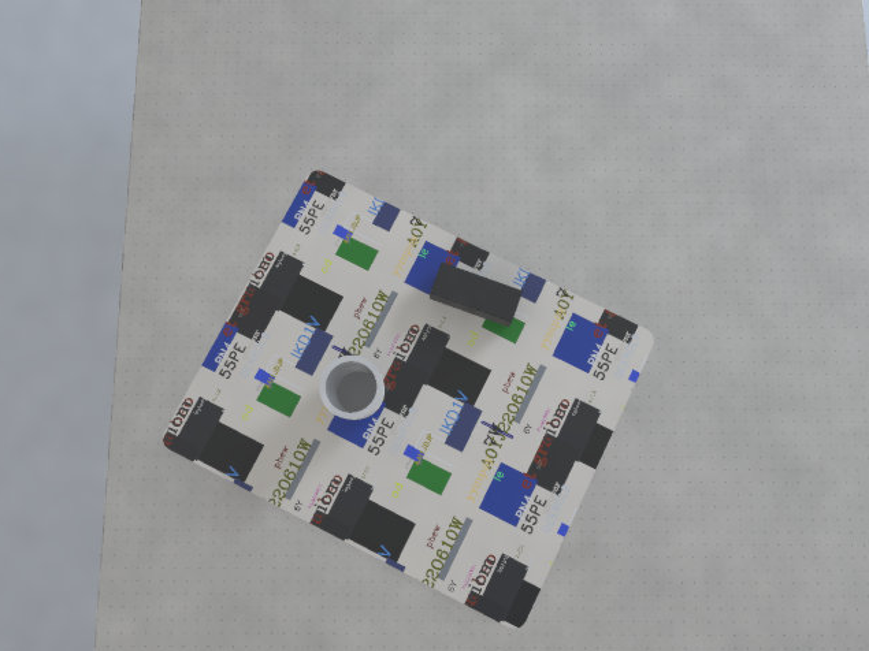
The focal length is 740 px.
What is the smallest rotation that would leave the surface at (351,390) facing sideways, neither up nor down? 90 deg
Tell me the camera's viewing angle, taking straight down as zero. 9 deg
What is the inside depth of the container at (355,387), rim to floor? 59 mm
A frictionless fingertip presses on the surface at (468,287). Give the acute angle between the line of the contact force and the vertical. 0 deg
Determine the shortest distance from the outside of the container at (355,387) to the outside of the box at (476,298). 82 mm
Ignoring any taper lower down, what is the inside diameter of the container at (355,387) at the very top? 43 mm
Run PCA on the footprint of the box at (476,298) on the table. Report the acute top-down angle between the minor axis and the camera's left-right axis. 73 deg
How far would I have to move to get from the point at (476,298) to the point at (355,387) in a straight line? 136 mm
